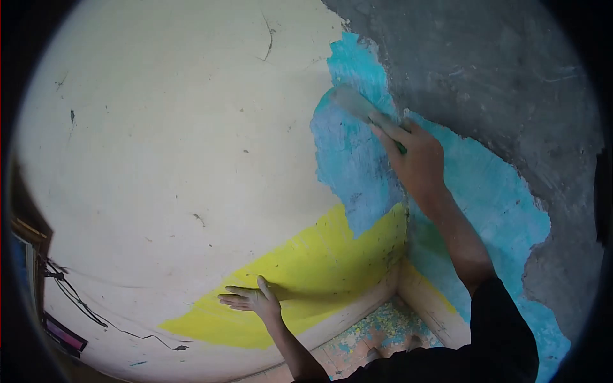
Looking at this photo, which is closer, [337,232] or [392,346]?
[337,232]

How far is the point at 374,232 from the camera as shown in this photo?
0.567 metres

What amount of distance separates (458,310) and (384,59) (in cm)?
94.9

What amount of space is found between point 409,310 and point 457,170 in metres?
1.456

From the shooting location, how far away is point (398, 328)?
3.823ft

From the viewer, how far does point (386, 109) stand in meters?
0.338

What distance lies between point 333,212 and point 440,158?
25.9 cm

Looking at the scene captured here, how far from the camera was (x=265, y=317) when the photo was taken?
42.0 centimetres

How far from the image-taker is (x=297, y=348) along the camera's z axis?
1.316 feet

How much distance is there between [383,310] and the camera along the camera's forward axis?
4.244 feet

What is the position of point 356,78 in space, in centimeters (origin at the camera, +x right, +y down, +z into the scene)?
(7.7, -19.9, 27.8)

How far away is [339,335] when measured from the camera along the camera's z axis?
1.267 m

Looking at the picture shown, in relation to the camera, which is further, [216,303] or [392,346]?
[392,346]

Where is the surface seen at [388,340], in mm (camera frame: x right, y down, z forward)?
(600, 1098, 1121)

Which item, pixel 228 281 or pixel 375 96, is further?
pixel 228 281

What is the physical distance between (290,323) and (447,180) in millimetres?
746

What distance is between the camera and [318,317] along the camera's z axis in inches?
30.70

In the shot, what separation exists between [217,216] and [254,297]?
0.258 m

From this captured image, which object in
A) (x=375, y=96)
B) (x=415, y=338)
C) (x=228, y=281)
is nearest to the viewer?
(x=375, y=96)

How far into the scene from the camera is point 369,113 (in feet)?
0.860

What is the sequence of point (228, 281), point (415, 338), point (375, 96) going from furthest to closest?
point (415, 338) > point (228, 281) > point (375, 96)

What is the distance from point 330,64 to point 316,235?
35.3 cm

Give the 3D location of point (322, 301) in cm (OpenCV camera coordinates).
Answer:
(4.9, 40.1, 68.8)
